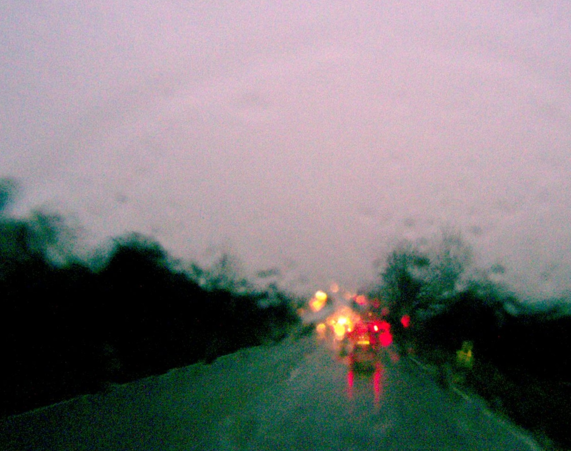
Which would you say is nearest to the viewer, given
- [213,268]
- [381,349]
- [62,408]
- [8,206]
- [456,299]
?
[62,408]

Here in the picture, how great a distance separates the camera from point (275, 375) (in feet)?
38.8

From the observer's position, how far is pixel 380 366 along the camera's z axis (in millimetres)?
17543

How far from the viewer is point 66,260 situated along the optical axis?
1780 centimetres

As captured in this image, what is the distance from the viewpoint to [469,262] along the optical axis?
31.6m

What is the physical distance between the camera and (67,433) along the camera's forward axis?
6444mm

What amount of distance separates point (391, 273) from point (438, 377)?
125ft

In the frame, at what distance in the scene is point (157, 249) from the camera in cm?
2553

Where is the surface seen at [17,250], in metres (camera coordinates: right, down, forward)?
(-8.93, 0.97, 16.95)

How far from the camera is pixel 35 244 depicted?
1703 centimetres

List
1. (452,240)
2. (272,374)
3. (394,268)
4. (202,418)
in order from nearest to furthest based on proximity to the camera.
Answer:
(202,418), (272,374), (452,240), (394,268)

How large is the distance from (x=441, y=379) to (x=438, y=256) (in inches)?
965

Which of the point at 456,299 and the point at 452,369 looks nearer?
the point at 452,369

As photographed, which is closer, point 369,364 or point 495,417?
point 495,417

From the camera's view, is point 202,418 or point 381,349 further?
point 381,349

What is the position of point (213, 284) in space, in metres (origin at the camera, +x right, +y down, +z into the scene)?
(-5.46, 4.60, 36.45)

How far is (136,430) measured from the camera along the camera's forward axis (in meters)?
6.17

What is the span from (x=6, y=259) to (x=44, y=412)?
1125 centimetres

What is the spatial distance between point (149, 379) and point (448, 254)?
25967mm

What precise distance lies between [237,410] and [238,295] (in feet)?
127

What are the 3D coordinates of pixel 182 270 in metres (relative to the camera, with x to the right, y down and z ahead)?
(-6.34, 2.94, 30.11)

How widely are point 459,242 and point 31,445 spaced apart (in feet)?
101

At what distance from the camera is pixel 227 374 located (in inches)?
498
